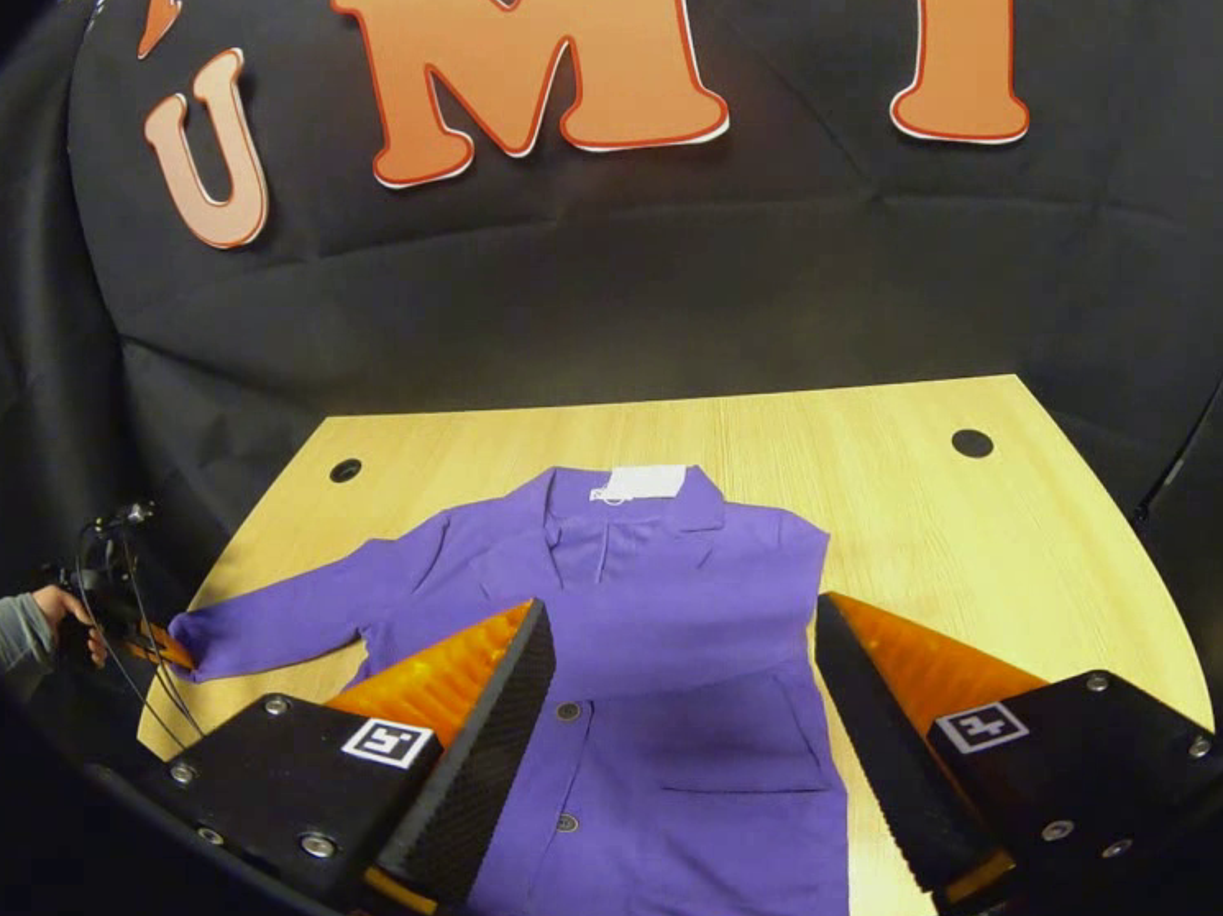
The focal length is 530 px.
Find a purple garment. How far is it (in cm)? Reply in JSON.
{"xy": [695, 555], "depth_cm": 47.5}
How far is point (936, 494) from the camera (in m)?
0.509
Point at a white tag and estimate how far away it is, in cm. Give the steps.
Pixel: (636, 481)
Endpoints: (602, 486), (683, 482)
Apparent span = sqrt((683 - 602)^2 + (486 - 482)^2) = 81 px
Actual span: about 9.0 cm
Depth = focal length * actual span / apparent span = 530 * 9.0 / 81 = 58.9 cm
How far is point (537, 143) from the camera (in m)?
0.440
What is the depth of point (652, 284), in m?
0.574
